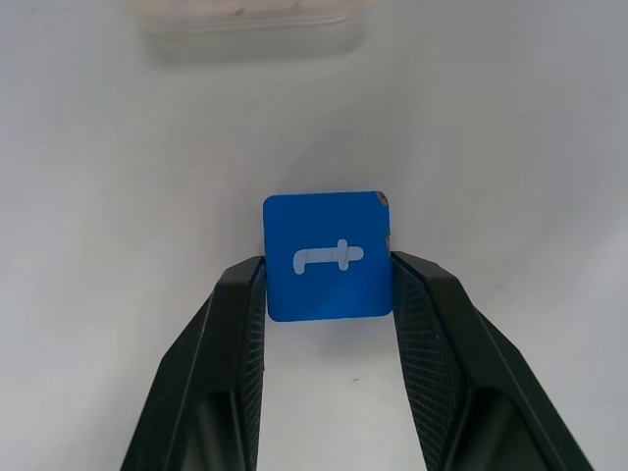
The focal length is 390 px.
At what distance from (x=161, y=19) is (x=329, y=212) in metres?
0.069

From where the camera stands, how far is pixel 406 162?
0.367 feet

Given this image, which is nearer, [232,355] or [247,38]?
[232,355]

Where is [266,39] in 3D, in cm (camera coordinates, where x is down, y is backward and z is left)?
(-5.4, -10.7, 1.1)

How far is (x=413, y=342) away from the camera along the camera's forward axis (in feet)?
0.258

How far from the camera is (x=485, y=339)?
0.063 metres

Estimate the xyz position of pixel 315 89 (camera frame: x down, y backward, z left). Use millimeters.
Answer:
(-41, -109, -2)

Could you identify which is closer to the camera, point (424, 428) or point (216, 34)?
point (424, 428)

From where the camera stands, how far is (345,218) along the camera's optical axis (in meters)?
0.095

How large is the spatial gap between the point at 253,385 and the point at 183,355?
0.044 ft

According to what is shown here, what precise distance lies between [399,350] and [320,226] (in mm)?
35

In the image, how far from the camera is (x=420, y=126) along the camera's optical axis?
11.0 centimetres

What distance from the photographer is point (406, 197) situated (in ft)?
0.371

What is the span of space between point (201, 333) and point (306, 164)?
0.062 meters

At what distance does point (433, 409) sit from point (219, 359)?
3.9 centimetres

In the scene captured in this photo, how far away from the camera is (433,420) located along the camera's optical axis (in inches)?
2.68

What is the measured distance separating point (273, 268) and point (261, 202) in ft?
0.088

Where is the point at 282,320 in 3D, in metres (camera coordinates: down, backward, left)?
(0.021, -0.094, 0.006)

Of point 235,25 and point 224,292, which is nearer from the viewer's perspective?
point 224,292

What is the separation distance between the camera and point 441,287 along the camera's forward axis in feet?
0.238

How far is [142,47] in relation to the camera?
0.104m
